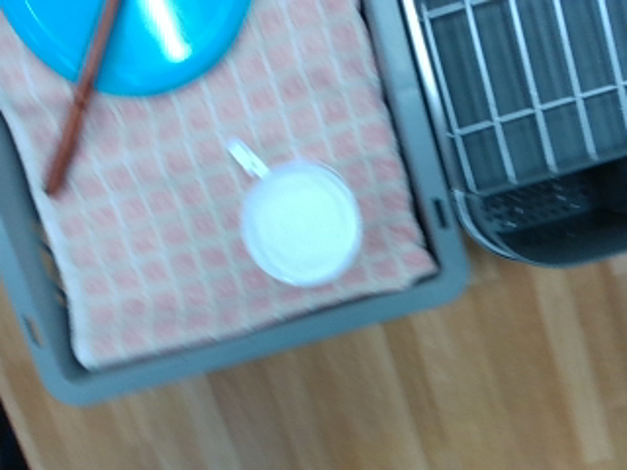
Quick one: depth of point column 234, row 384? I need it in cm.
53cm

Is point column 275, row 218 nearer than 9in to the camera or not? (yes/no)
No

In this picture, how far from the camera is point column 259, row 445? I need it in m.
0.54m

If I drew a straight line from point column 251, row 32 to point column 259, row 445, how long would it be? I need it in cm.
36cm

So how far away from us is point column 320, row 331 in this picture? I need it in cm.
40cm

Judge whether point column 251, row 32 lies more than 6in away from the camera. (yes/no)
Yes

